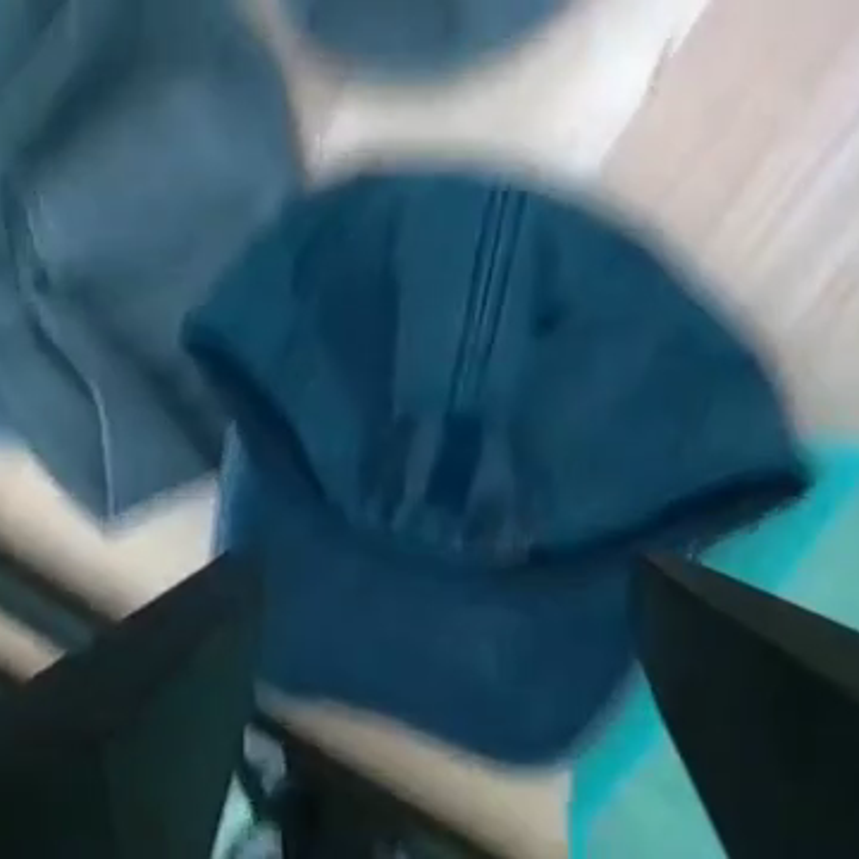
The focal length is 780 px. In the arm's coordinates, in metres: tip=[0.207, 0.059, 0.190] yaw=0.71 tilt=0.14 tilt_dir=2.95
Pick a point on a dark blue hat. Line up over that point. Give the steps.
Dark blue hat: at (490, 454)
Where the gripper would land: (436, 376)
Error right in the image ≈ 0.021 m
Error up in the image ≈ -0.031 m
Image right, in the arm's axes = (cos(yaw), sin(yaw)) = (cos(0.71), sin(0.71)) = (0.758, 0.652)
Image up, in the arm's axes = (-sin(yaw), cos(yaw)) = (-0.652, 0.758)
Move = error right * image right + error up * image up = 0.021 * (0.758, 0.652) + (-0.031) * (-0.652, 0.758) = (0.036, -0.010) m
Target = tip + move = (0.207, 0.059) + (0.036, -0.010) = (0.243, 0.049) m
Distance to move = sqrt(0.036^2 + (-0.010)^2) = 0.037 m
Lined up already (within 0.02 m)? 0.037 >= 0.02, so no
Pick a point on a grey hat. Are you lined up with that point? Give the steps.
Grey hat: at (3, 263)
Where the gripper would land: (436, 376)
Error right in the image ≈ -0.163 m
Error up in the image ≈ 0.041 m
Image right, in the arm's axes = (cos(yaw), sin(yaw)) = (cos(0.71), sin(0.71)) = (0.758, 0.652)
Image up, in the arm's axes = (-sin(yaw), cos(yaw)) = (-0.652, 0.758)
Move = error right * image right + error up * image up = -0.163 * (0.758, 0.652) + 0.041 * (-0.652, 0.758) = (-0.150, -0.075) m
Target = tip + move = (0.207, 0.059) + (-0.150, -0.075) = (0.057, -0.016) m
Distance to move = sqrt((-0.150)^2 + (-0.075)^2) = 0.168 m
Lined up (within 0.02 m)? 0.168 >= 0.02, so no
